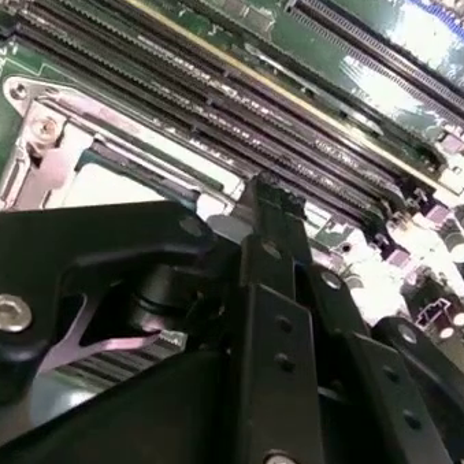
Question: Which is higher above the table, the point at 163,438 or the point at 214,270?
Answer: the point at 163,438

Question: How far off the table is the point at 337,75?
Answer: 0.00 m

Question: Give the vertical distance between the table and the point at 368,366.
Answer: 0.10 m

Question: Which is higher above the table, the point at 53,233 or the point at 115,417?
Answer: the point at 115,417

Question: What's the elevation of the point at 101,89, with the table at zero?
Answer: 0.00 m

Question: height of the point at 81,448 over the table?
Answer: 0.13 m

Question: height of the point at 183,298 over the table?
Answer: 0.08 m

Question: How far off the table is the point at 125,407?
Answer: 0.12 m

